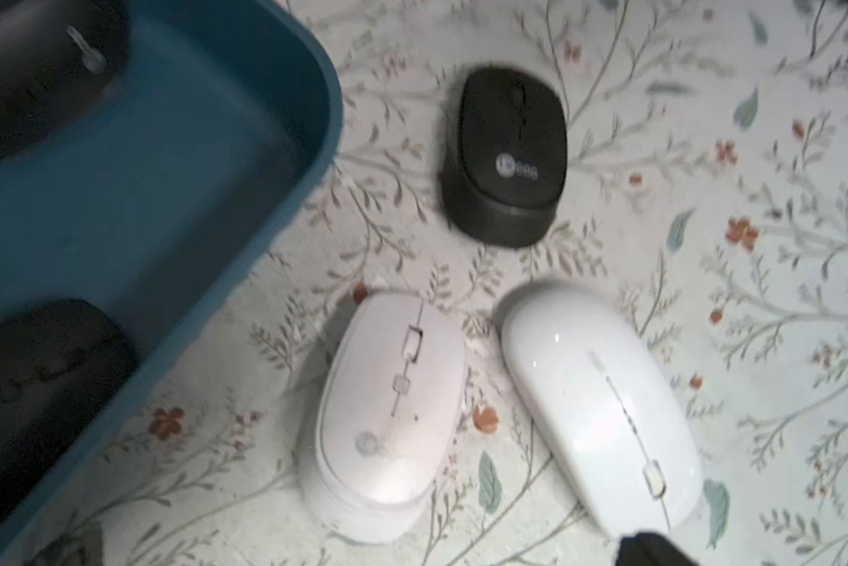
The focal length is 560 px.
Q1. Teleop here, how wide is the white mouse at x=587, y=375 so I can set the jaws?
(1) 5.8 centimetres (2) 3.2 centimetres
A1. 1

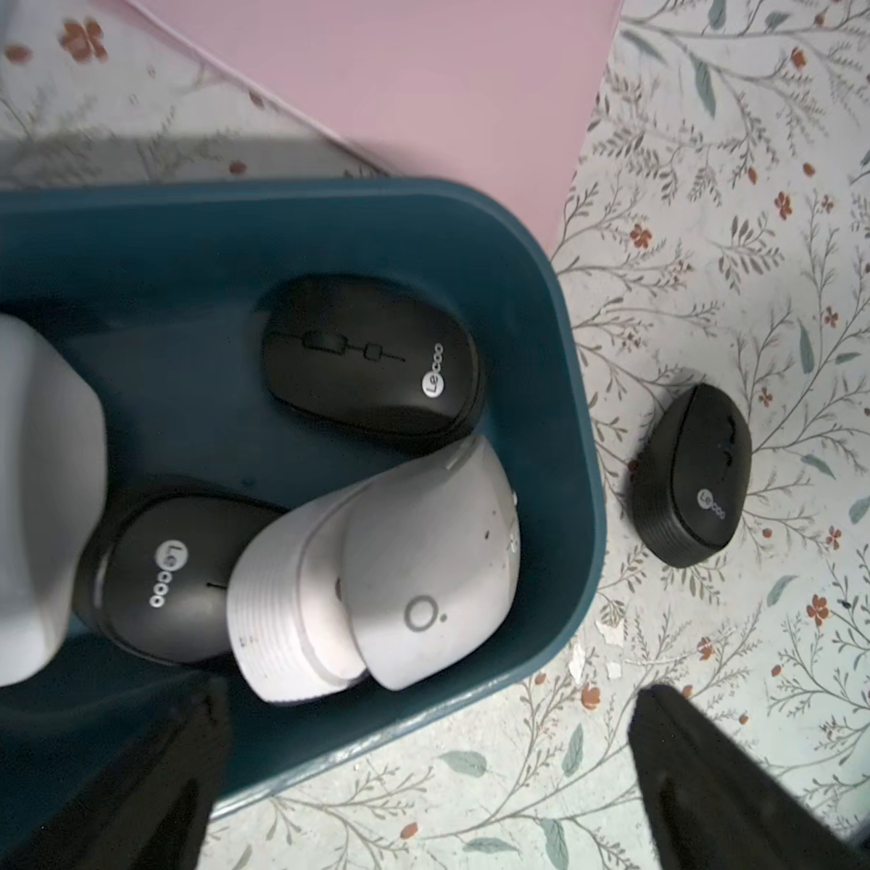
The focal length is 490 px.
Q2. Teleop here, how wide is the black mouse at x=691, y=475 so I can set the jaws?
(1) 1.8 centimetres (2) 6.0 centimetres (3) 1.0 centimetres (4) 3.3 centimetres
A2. 2

